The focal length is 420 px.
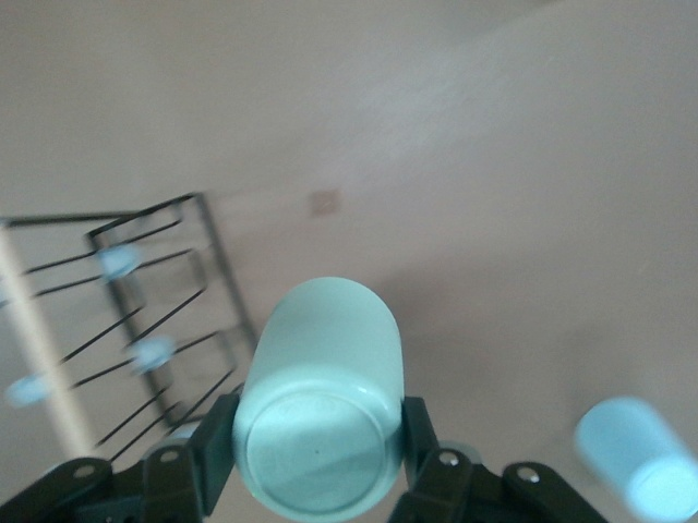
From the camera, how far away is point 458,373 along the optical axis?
41.5cm

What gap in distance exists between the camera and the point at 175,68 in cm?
40.1

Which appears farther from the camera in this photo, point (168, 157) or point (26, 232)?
point (26, 232)

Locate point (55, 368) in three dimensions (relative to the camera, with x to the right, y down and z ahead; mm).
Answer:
(-208, 74, 293)

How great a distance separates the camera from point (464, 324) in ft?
1.34

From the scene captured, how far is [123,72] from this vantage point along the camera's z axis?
407 mm

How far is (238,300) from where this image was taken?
431 mm

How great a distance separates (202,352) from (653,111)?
481 mm

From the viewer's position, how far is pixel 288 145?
1.313 feet

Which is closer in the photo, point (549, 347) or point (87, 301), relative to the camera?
point (549, 347)

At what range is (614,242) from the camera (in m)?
0.38

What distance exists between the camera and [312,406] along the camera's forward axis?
0.419 ft

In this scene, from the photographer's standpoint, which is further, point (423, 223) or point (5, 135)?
point (5, 135)

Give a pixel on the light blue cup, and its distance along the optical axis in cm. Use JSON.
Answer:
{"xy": [638, 457], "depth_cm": 33.3}

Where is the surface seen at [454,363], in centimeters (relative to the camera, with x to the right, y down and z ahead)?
(10.1, 9.9, 41.4)

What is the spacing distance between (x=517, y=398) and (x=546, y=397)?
2.8cm

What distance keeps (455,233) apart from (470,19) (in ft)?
0.62

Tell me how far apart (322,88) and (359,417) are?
0.34 m
